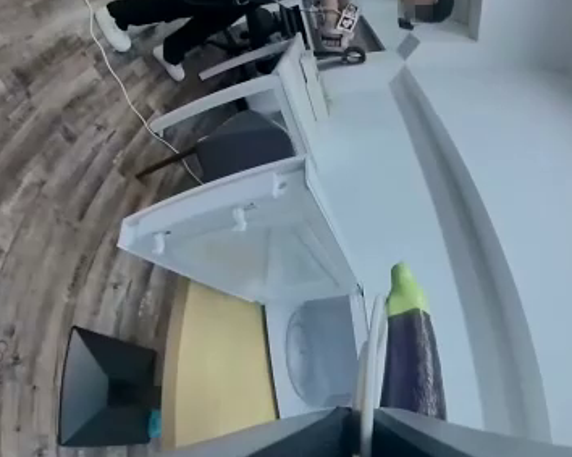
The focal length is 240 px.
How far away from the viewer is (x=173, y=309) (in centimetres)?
38.8

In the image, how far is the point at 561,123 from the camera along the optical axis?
0.965 m

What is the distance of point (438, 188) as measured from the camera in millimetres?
1116

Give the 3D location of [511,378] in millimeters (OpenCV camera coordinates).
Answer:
(751, 487, 485)

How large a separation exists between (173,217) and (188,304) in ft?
0.614

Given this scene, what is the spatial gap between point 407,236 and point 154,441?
1441 mm

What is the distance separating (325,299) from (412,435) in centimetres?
51.3

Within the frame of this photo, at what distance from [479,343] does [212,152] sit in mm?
1199

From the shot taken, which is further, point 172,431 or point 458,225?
point 458,225

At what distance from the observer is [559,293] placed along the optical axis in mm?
464

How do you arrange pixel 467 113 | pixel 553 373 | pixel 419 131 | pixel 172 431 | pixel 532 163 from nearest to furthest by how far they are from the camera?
pixel 172 431, pixel 553 373, pixel 532 163, pixel 467 113, pixel 419 131

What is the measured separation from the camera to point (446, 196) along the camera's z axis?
3.498 feet

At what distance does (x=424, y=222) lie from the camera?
3.343ft

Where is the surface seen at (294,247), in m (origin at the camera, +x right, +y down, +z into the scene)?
(0.011, 0.024, 0.314)

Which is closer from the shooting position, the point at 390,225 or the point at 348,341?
the point at 348,341

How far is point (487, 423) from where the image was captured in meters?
0.436

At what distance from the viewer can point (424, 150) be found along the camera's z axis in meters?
1.328

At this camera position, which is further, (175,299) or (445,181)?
(445,181)

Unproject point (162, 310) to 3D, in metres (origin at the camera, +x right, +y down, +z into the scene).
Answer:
(-0.612, 0.363, 1.139)

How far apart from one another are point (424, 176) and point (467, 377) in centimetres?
103.0

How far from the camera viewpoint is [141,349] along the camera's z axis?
0.940m

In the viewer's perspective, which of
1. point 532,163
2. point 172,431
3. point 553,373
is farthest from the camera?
point 532,163

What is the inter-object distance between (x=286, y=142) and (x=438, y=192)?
0.811m
